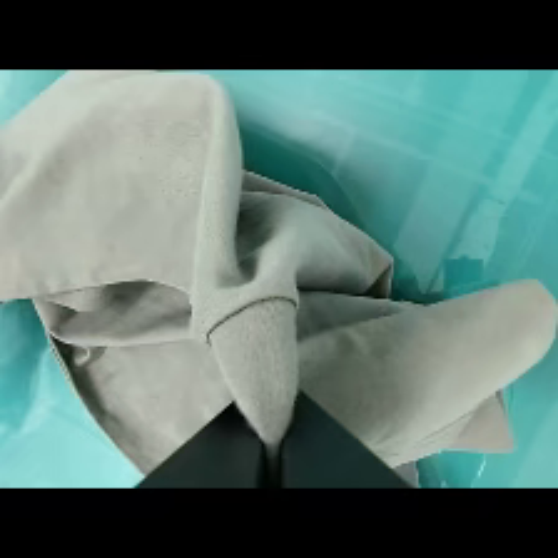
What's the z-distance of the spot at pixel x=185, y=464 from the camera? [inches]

4.4in.

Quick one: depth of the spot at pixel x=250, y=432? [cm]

About 12.6cm from the camera.

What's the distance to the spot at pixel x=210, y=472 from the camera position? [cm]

I'd estimate 10.9cm.

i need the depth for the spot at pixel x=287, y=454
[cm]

Depth: 12.1cm.

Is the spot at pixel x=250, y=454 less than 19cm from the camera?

yes

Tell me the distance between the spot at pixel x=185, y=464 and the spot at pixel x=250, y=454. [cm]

About 1.4cm, straight-line.

